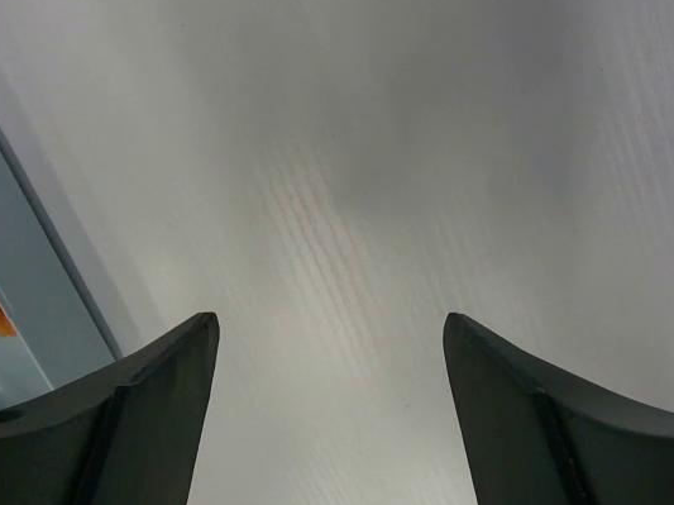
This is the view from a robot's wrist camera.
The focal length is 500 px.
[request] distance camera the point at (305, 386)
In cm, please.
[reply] About 23 cm.
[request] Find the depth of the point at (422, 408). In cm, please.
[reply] About 22 cm.
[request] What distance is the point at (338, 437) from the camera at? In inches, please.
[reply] About 9 in.
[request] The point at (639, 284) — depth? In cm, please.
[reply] About 18 cm.
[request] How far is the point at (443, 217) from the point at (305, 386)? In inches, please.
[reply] About 4 in.
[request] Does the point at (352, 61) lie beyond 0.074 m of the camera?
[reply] Yes.
